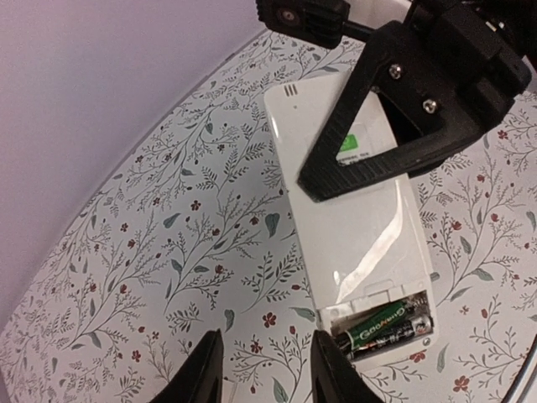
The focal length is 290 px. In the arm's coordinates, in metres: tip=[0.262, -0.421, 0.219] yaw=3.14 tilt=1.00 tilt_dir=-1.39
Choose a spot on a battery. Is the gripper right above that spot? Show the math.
Battery: pixel (416, 327)
Where the gripper would land: (323, 348)
Offset right in the picture ≈ 0.059 m
Offset up in the picture ≈ 0.003 m
Picture right, in the arm's axes = (cos(yaw), sin(yaw)) = (cos(3.14), sin(3.14)) = (-1.000, 0.002)
Picture up, in the arm's axes = (-sin(yaw), cos(yaw)) = (-0.002, -1.000)
Move = offset right · picture right + offset up · picture up = 0.059 · (-1.000, 0.002) + 0.003 · (-0.002, -1.000) = (-0.059, -0.003) m
Target = tip + move = (0.262, -0.421) + (-0.059, -0.003) = (0.203, -0.424) m
Length of the move = √((-0.059)² + (-0.003)²) = 0.059 m
Lined up (within 0.02 m)? 0.059 ≥ 0.02, so no
